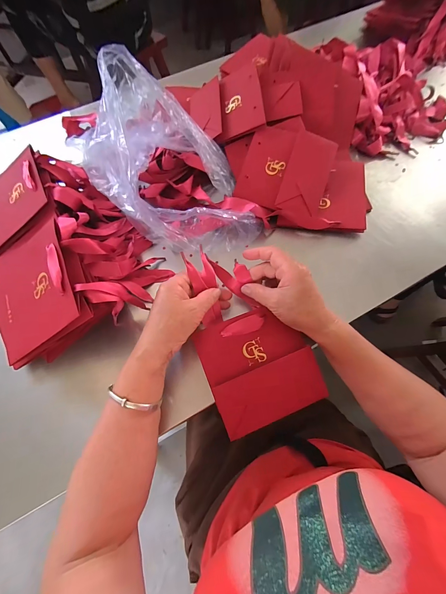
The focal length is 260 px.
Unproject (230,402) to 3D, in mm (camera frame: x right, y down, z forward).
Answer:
(10, 133, 324)

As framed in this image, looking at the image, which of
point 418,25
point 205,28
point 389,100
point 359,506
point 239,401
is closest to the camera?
point 359,506

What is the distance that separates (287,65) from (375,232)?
34.4cm

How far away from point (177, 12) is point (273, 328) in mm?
2752

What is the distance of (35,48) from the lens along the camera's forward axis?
119.8cm

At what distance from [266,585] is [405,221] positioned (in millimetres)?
501

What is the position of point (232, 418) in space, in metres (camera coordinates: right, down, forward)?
(0.011, 0.151, 0.319)

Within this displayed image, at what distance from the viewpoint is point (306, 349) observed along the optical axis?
341 mm

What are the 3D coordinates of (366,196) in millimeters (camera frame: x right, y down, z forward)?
(246, -172, 440)

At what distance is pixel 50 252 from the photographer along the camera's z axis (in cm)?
30.7

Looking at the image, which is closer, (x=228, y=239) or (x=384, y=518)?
(x=384, y=518)

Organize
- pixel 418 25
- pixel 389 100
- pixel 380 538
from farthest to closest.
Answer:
pixel 418 25 → pixel 389 100 → pixel 380 538

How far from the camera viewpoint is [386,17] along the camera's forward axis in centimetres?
61.8

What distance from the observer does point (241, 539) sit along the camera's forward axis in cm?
24.5

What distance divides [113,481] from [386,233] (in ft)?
1.64

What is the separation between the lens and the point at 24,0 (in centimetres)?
104.6

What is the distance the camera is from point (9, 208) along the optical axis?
399 millimetres

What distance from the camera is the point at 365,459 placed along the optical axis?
39.5 cm

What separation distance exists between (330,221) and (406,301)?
1.10 m

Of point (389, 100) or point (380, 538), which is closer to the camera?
point (380, 538)

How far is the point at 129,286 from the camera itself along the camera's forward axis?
38.0cm

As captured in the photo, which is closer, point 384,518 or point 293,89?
point 384,518

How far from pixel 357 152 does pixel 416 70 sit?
0.28 meters
